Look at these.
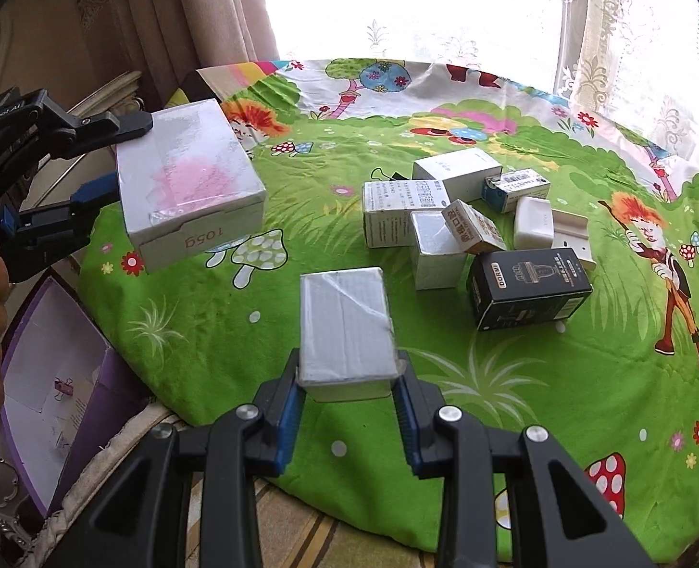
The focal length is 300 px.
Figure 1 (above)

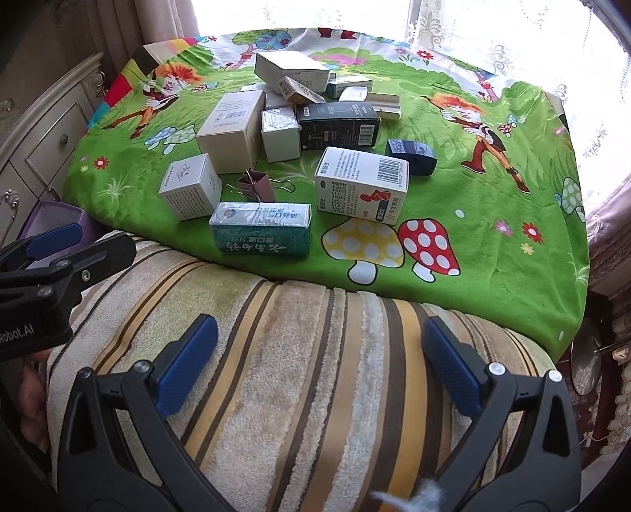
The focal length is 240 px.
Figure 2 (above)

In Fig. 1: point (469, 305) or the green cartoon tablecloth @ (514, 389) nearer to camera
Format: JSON {"value": "green cartoon tablecloth @ (514, 389)"}
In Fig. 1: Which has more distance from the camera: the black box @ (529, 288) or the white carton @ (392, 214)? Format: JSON {"value": "white carton"}
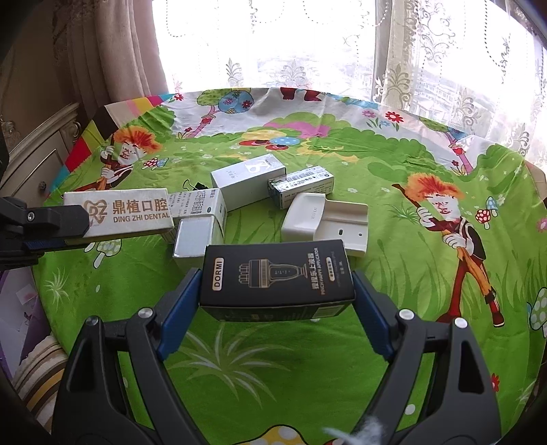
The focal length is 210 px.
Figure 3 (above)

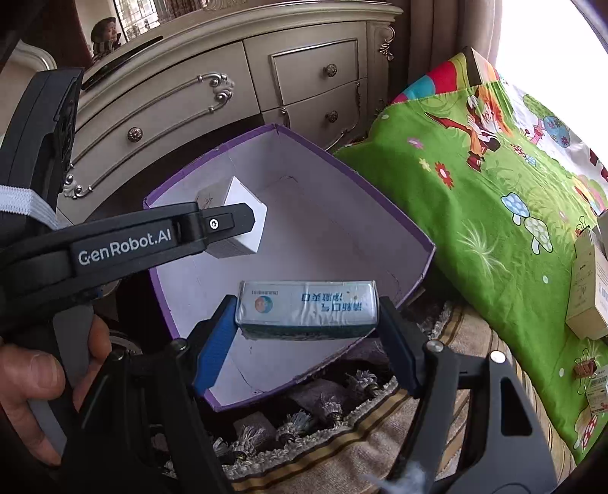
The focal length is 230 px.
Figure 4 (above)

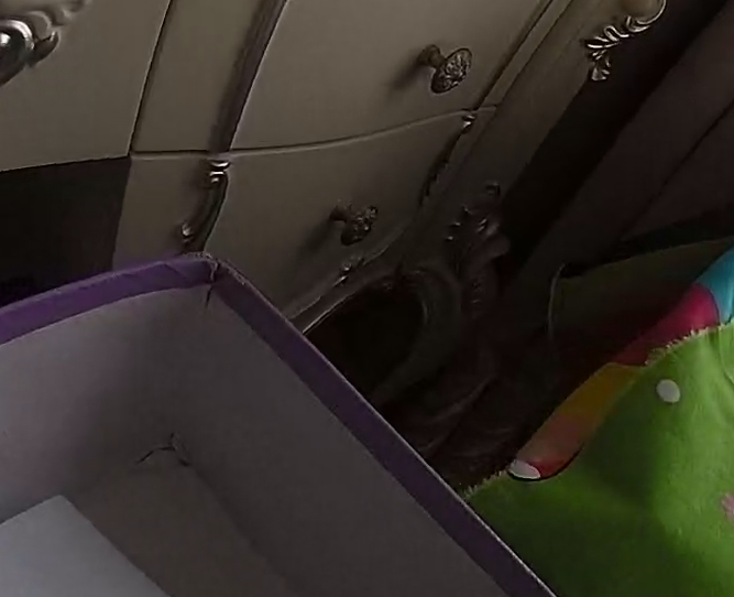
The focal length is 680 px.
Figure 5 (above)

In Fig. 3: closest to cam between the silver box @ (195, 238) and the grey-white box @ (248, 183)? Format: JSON {"value": "silver box"}
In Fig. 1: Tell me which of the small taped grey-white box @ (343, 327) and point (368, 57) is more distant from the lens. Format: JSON {"value": "point (368, 57)"}
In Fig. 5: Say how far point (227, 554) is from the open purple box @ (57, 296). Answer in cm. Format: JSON {"value_cm": 13.9}
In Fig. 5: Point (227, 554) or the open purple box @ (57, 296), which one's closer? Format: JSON {"value": "open purple box @ (57, 296)"}
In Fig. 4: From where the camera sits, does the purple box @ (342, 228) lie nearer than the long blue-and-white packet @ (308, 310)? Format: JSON {"value": false}
